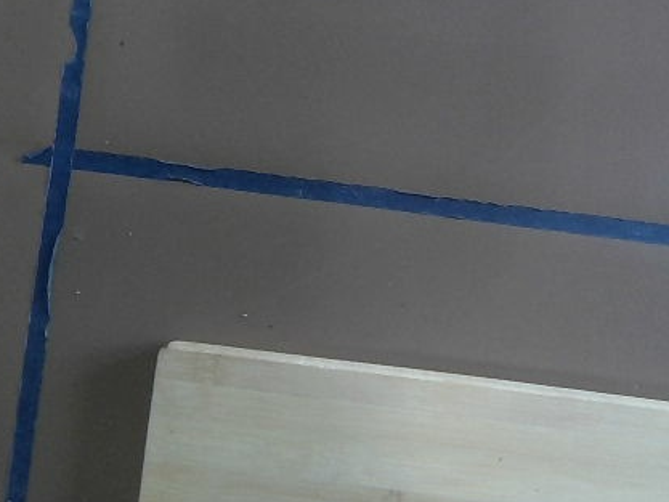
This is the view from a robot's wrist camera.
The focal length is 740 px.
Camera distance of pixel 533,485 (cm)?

35.0

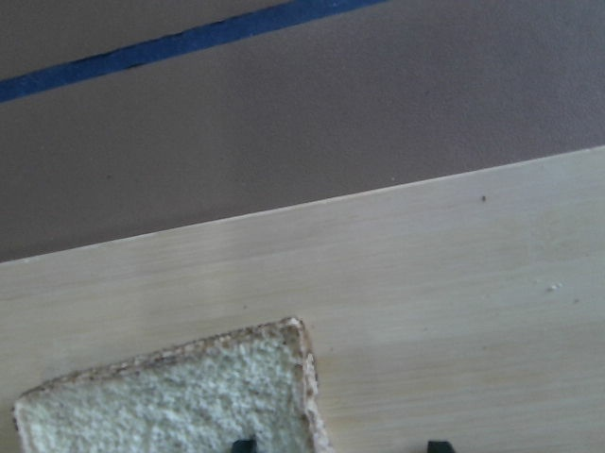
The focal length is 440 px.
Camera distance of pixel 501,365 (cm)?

14.9

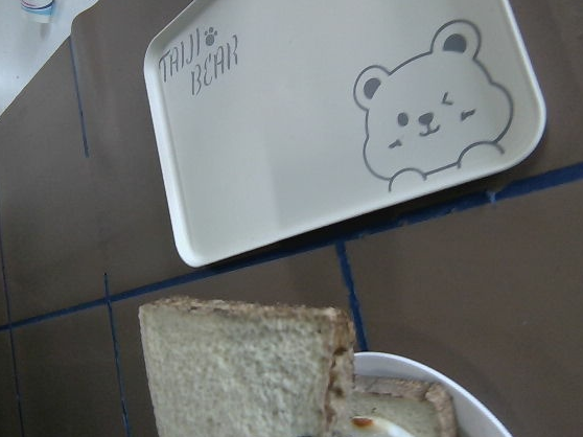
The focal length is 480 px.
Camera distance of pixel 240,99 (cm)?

47.0

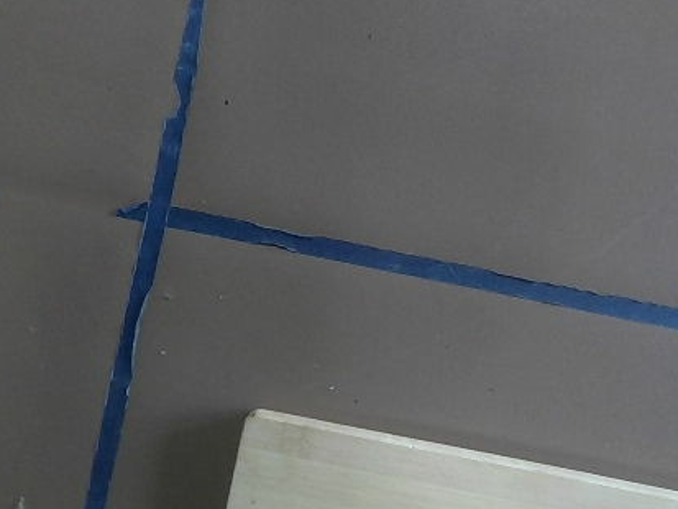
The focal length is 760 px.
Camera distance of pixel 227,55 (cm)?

36.4

